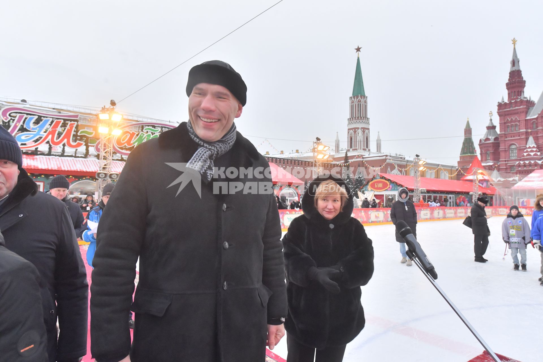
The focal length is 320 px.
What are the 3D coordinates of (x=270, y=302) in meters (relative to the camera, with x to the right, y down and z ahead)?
(0.00, 0.54, 1.41)

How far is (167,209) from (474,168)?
93.4 ft

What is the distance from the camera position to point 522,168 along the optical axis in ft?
140

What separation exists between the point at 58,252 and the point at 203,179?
70 cm

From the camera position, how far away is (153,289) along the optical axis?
3.61 feet

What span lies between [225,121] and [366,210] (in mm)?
14416

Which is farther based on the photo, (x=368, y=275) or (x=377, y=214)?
(x=377, y=214)

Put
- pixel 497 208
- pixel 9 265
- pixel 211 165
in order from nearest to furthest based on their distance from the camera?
pixel 9 265 < pixel 211 165 < pixel 497 208

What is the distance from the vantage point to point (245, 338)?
1.18 metres

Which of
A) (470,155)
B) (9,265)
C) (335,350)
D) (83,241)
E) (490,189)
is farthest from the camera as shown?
(470,155)

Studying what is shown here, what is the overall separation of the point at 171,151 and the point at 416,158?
74.2 ft

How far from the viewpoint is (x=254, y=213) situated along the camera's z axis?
4.22ft

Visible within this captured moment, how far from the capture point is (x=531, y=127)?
149ft

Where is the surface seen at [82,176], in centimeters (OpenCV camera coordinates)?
(-877, -19, 1477)

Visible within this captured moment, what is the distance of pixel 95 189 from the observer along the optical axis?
1516 centimetres

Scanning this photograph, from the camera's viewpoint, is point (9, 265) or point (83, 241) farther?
point (83, 241)

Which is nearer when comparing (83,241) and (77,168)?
(83,241)

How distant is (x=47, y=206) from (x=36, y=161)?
15.8 metres

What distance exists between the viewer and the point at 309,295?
1.93 meters

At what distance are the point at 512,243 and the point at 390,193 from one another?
60.9ft

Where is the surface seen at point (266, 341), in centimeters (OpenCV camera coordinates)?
(-2, 69, 137)

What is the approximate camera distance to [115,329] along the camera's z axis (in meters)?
1.02

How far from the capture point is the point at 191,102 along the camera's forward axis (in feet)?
4.15
